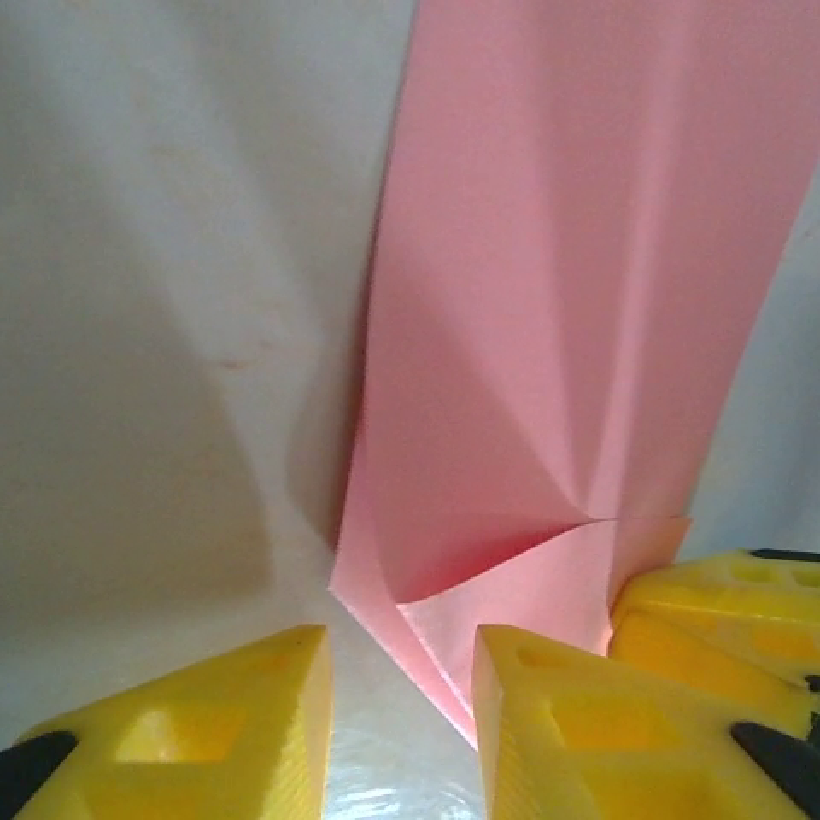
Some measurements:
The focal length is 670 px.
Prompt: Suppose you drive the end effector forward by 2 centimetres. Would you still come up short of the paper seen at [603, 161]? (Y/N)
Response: Y

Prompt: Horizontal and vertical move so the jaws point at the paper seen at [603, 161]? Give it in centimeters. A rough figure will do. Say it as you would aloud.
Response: right: three centimetres, then up: six centimetres

